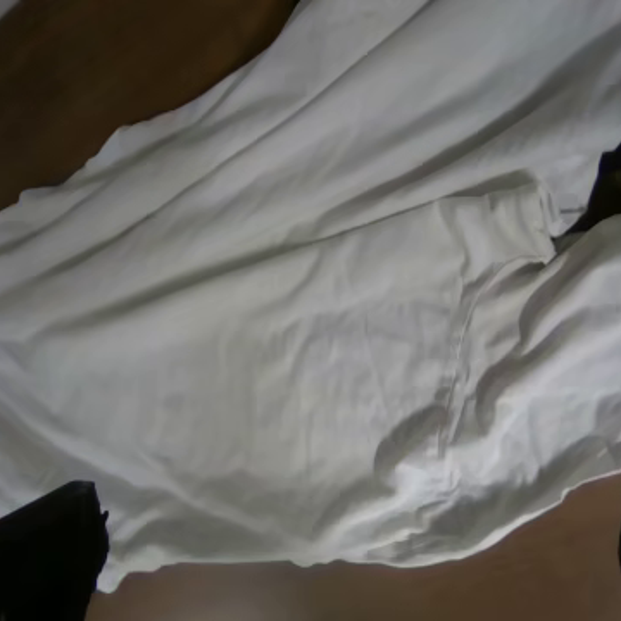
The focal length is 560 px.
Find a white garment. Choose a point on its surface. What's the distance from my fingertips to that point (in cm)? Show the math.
Where the fingertips would meet: at (361, 514), depth ≈ 9.5 cm
White garment: at (266, 328), depth ≈ 39.8 cm
Forward = object depth - fingertip depth = 39.8 - 9.5 = 30.3 cm
Right of the fingertips ≈ -6.8 cm
Down from the fingertips ≈ -2.1 cm
Distance = sqrt(forward^2 + right^2 + down^2) = sqrt(30.3^2 + (-6.8)^2 + (-2.1)^2) = 31.1 cm
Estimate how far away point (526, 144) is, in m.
0.332
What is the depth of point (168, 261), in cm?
41.4
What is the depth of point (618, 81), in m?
0.311
